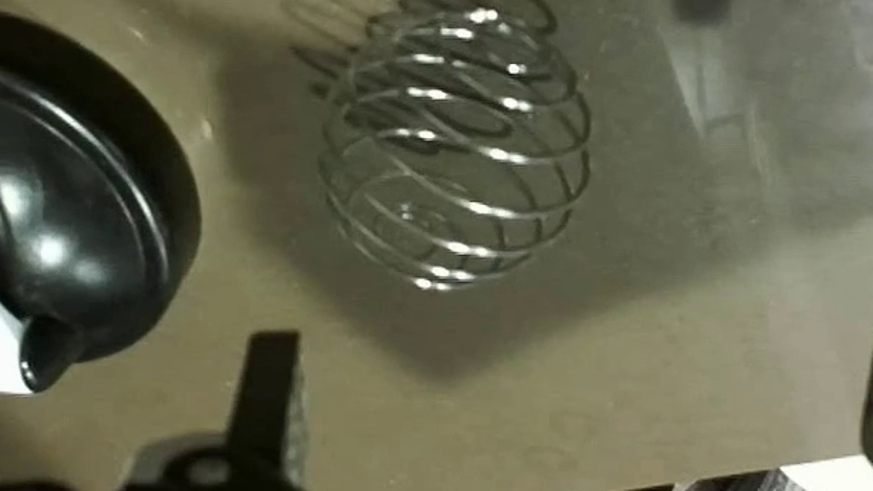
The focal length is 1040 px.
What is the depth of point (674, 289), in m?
0.25
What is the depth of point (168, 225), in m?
0.24
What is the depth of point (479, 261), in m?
0.25
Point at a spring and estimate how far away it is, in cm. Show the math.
Pixel: (456, 168)
Edges: (320, 176), (590, 122)
Span in pixels = sqrt((590 - 320)^2 + (176 - 122)^2) = 275 px
Physical span: about 6.4 cm
Distance = focal length * physical span / span in pixels = 1040 * 6.4 / 275 = 24.2 cm
